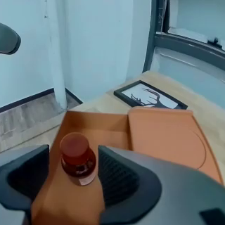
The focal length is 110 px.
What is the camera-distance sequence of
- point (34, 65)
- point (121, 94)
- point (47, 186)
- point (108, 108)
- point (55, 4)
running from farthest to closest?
point (34, 65) → point (55, 4) → point (121, 94) → point (108, 108) → point (47, 186)

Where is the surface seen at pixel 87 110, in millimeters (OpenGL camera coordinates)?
(-68, 6, -292)

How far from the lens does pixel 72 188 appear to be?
15.1 centimetres

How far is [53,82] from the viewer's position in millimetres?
1101

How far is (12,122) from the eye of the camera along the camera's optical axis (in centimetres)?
93.6

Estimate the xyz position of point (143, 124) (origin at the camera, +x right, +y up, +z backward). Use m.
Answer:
(0.053, -0.020, -0.192)

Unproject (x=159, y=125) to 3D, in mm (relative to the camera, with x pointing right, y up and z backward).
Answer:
(81, -23, -193)

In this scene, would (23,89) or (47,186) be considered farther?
(23,89)

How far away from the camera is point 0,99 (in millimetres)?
875

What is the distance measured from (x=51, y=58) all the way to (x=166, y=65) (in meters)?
1.07

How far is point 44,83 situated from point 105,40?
3.913 feet

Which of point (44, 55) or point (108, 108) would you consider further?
point (44, 55)

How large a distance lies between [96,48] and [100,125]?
0.76 meters

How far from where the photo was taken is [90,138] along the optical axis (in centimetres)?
22.5

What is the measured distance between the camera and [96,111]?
0.29 metres

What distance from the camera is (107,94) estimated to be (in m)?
0.36

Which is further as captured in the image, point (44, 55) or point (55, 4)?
point (44, 55)

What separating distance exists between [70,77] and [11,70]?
81.4 centimetres

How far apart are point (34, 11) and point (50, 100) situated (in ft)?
4.14

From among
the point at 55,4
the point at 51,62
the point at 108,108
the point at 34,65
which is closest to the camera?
the point at 108,108

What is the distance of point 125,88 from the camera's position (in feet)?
1.26

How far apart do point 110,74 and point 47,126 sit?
26.68 inches

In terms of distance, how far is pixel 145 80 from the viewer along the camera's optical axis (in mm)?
472
